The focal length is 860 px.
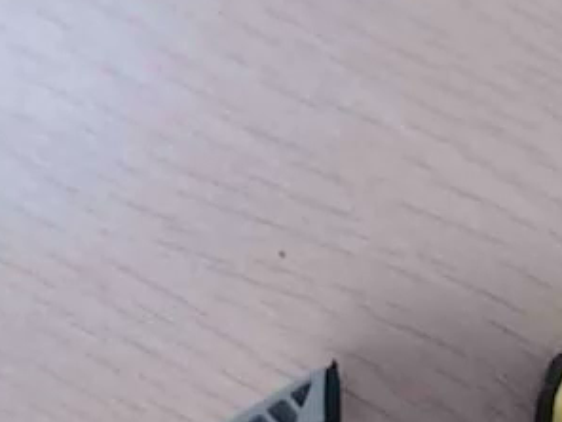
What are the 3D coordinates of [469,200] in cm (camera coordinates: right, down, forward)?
(2.5, -0.1, 11.3)

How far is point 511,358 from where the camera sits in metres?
0.118

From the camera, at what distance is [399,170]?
0.113m

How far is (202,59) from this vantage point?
0.113 meters

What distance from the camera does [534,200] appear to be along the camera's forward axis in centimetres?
11.1

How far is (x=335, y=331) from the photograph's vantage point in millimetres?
121

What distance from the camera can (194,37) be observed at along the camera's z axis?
0.112 meters

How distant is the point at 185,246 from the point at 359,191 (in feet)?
0.083

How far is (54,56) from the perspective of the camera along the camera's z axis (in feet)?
0.380

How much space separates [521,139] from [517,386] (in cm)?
3.6

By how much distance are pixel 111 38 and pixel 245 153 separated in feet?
0.071

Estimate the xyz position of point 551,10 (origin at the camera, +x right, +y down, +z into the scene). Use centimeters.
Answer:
(3.3, -2.4, 10.4)

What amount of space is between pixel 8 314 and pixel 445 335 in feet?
0.204

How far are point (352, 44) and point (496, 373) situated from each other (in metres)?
0.050

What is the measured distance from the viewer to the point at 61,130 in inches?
4.66

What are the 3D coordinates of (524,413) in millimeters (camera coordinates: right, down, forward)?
(35, 29, 120)

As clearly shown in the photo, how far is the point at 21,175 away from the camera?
12.1 cm

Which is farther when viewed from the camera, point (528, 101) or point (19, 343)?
point (19, 343)

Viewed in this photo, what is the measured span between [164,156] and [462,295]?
44 millimetres
